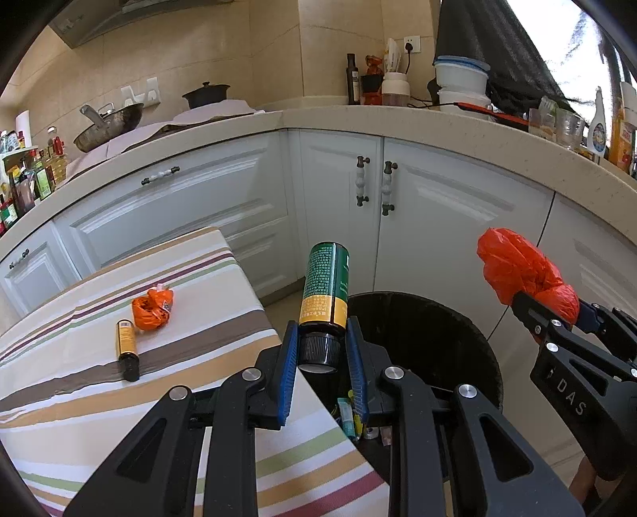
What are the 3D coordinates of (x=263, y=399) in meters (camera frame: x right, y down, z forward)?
(-0.019, 0.042, 0.069)

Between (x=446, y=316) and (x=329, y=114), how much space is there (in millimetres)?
489

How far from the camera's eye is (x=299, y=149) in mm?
691

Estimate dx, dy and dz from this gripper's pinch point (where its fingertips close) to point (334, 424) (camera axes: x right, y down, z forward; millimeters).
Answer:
(9, 73, 12)

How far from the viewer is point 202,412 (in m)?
0.061

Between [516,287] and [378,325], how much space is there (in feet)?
0.820

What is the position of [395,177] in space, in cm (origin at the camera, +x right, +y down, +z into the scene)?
(14.9, -18.1, 45.2)

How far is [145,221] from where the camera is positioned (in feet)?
1.874

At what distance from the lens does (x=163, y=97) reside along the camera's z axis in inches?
29.30

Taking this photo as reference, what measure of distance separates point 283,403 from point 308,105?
92.1 cm

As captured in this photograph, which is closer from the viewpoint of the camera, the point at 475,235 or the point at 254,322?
the point at 254,322

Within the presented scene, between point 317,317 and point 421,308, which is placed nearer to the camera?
point 317,317

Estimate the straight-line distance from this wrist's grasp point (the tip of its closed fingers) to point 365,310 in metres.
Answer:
0.225

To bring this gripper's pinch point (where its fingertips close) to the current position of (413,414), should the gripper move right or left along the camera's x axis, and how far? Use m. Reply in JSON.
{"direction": "right", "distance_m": 0.026}

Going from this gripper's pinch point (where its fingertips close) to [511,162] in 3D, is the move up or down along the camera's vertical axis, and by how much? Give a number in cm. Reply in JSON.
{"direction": "up", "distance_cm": 17.5}

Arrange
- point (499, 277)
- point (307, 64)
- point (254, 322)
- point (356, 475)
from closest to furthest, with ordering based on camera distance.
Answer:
point (356, 475) < point (499, 277) < point (254, 322) < point (307, 64)

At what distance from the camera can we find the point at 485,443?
41mm

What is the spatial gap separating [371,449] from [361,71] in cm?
114.3

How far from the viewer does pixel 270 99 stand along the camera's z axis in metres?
0.894

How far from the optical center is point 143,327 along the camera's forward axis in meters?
0.195

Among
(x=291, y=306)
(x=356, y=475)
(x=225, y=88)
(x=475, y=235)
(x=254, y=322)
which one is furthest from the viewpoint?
(x=291, y=306)

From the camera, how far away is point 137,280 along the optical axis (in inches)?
11.31

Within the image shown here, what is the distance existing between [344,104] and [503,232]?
2.988 ft

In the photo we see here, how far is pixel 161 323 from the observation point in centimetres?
20.8

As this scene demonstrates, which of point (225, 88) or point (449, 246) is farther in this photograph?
point (225, 88)

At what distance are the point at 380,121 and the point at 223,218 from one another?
0.557 meters

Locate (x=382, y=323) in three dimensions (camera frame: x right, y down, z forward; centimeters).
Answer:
(9.2, 8.5, 35.6)
